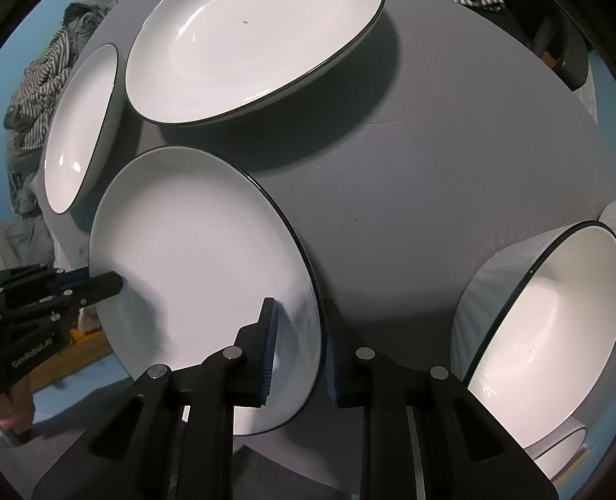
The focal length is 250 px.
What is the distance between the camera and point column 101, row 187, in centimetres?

13.6 cm.

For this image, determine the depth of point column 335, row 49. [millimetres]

72 mm.

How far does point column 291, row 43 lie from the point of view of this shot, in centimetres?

8.9 cm.

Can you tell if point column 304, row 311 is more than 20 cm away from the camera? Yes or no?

No.

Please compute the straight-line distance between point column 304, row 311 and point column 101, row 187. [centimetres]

17.9 cm.

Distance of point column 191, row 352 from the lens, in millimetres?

119 mm.

